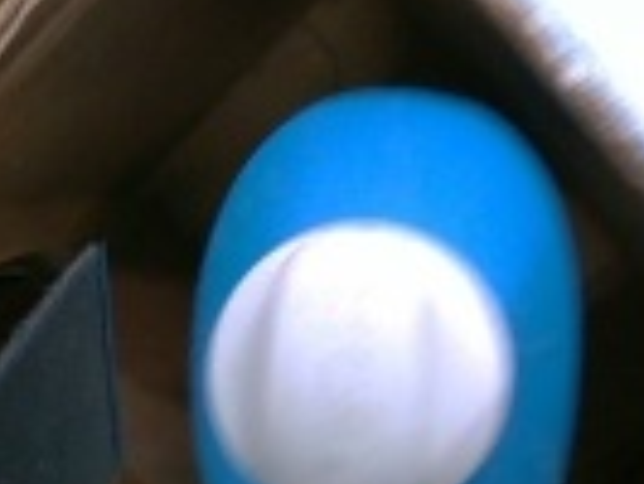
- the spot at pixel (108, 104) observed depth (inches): 8.7
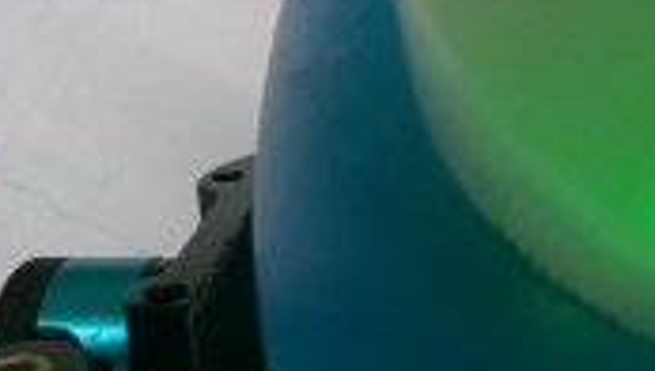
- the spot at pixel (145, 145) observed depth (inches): 9.1
